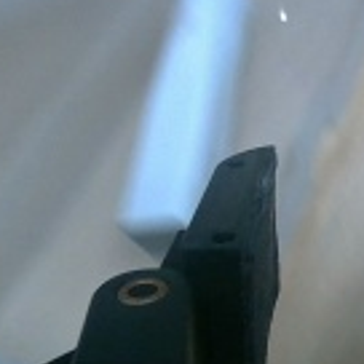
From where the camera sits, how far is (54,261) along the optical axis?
0.585 feet

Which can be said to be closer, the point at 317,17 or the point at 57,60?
the point at 317,17

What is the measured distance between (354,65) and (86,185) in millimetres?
94

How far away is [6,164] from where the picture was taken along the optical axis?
0.20 m

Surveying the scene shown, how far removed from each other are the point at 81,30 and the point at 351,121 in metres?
0.11

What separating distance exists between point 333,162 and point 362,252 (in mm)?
31

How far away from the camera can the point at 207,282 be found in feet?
0.25

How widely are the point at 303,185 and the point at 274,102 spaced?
0.112 feet

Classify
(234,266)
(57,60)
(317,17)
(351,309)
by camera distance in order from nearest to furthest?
1. (234,266)
2. (351,309)
3. (317,17)
4. (57,60)

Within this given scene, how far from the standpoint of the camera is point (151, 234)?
16.2cm

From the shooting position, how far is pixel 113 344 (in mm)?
66

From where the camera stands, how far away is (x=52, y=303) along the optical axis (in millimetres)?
170

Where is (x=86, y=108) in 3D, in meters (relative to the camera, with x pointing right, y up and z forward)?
(-0.031, 0.025, 0.209)

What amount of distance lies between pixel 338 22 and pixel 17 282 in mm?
133

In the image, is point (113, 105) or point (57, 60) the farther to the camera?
point (57, 60)

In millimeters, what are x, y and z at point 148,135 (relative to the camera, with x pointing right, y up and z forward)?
(-9, 14, 174)

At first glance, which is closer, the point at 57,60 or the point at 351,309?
the point at 351,309

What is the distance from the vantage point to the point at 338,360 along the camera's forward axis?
0.14m

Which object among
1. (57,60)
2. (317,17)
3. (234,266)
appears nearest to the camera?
(234,266)

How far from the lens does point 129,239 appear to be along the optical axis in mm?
174

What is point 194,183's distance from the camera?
0.531 ft

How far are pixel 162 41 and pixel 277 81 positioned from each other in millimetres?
49

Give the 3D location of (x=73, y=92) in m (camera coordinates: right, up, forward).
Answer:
(-0.036, 0.031, 0.215)
